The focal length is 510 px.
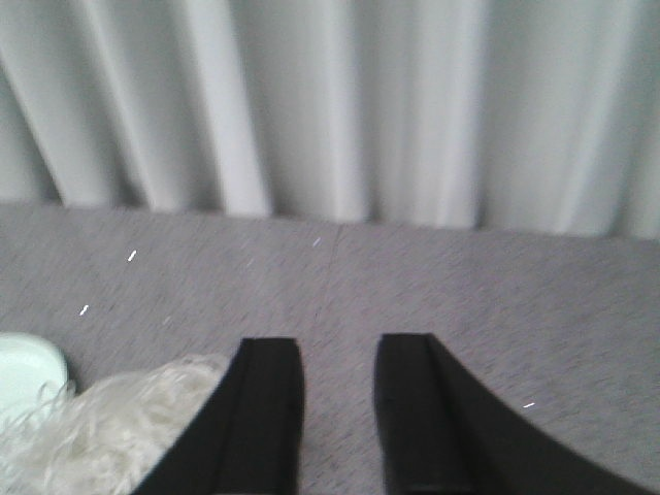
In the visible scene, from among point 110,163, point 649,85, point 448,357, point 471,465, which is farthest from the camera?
point 110,163

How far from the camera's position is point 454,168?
59.7cm

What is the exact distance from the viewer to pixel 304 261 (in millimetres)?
598

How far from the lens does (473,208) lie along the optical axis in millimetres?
630

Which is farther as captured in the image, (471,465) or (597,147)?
(597,147)

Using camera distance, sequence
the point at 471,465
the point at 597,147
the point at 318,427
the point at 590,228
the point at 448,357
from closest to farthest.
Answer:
the point at 471,465
the point at 448,357
the point at 318,427
the point at 597,147
the point at 590,228

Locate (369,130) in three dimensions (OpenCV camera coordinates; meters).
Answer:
(0.050, -0.122, 0.588)

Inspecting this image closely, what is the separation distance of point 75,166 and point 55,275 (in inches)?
7.10

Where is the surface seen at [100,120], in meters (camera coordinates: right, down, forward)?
(-0.299, -0.153, 0.676)

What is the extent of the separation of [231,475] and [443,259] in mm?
542

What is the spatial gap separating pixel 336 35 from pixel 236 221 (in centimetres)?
27.1

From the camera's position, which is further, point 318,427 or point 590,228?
point 590,228

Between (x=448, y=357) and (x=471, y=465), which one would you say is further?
(x=448, y=357)

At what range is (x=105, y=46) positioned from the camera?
58.1cm

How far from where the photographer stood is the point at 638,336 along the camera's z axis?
1.599 feet

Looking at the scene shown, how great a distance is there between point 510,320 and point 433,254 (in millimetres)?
123

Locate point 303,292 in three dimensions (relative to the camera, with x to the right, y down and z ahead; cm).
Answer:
(-2.5, 6.2, 55.7)

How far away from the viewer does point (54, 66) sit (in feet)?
2.040

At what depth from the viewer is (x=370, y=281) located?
0.567 metres

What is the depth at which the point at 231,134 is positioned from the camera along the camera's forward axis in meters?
0.621

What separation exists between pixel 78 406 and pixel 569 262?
50.5cm

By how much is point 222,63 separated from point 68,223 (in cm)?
31.2

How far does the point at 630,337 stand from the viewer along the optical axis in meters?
0.488
